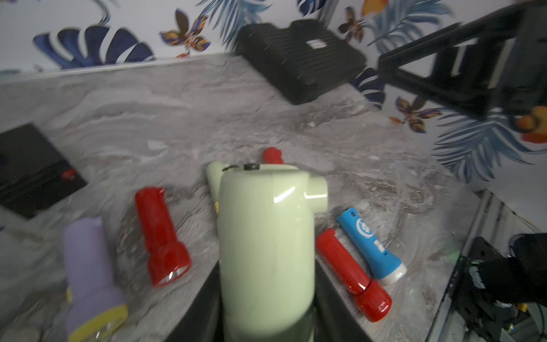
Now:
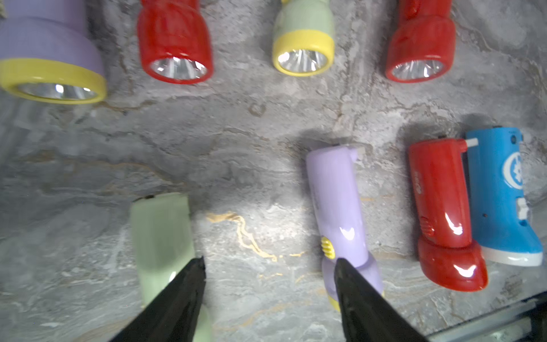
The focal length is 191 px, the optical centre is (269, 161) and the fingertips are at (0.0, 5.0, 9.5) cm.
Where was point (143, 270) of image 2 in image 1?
out of view
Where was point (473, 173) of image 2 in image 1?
[352, 238]
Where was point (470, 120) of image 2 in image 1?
[335, 211]
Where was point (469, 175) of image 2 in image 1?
[352, 240]
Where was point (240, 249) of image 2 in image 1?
out of view
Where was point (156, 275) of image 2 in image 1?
out of view
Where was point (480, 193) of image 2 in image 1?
[361, 248]
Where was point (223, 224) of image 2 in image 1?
out of view
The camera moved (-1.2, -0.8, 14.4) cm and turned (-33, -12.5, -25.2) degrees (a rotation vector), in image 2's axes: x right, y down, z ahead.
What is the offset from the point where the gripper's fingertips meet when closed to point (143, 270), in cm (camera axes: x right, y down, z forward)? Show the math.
Same point in image 1: out of view, so can't triangulate
Estimated depth ≈ 12.8 cm
Right of the camera ≈ -8.5 cm
Down from the camera ≈ 6.8 cm
Offset = (right, down, depth) − fingertips = (-8.5, 6.8, 12.8) − (0.0, 5.0, 9.5) = (-8.5, 1.8, 3.3) cm
Would the fingertips close on that exact spot? no
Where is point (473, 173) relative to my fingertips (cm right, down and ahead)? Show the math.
Same point in image 1: (352, 238)
Lens distortion: small
Corrected for the turn = (352, 238) rotated by (33, 12.5, 25.2) degrees = (376, 166)
Parallax in x = 376 − 473 = -97 px
Pixels from centre = 376 − 269 = 107 px
Depth = (focal length × move right − pixels from centre × move ahead) ÷ parallax = (191 × (-1.2) − 107 × 14.4) ÷ (-97) = (-229.2 − 1540.8) ÷ (-97) = -1770 ÷ (-97) = 18.2 cm
Right of the camera = (x − centre x) × depth ÷ focal length = (473 − 269) × 18.2 ÷ 191 = 19.4 cm
Down from the camera = (y − centre y) × depth ÷ focal length = (173 − 161) × 18.2 ÷ 191 = 1.1 cm
Offset = (right, down, depth) − fingertips = (19.4, 1.1, 18.2) − (0.0, 5.0, 9.5) = (19.4, -3.9, 8.7) cm
Would the fingertips close on that exact spot? no
